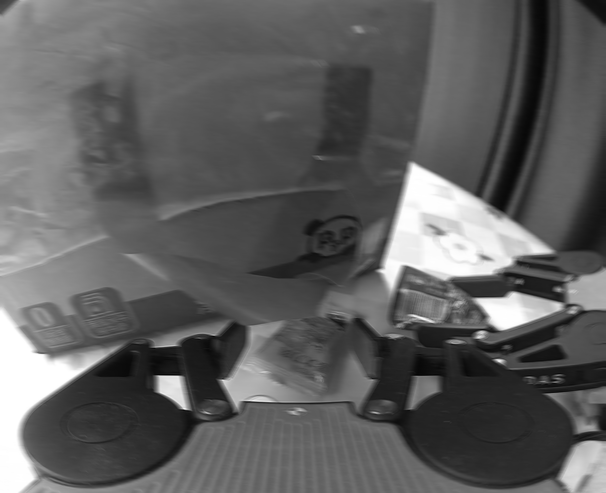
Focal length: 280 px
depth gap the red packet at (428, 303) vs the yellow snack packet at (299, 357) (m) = 0.031
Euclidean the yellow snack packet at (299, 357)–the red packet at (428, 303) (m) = 0.099
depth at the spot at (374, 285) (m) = 0.214
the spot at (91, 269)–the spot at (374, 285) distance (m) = 0.192
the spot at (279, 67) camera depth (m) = 0.090
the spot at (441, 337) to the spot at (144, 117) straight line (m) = 0.201
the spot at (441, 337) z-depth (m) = 0.165
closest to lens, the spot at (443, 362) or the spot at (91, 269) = spot at (443, 362)
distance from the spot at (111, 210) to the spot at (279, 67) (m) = 0.087
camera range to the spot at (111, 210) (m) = 0.095
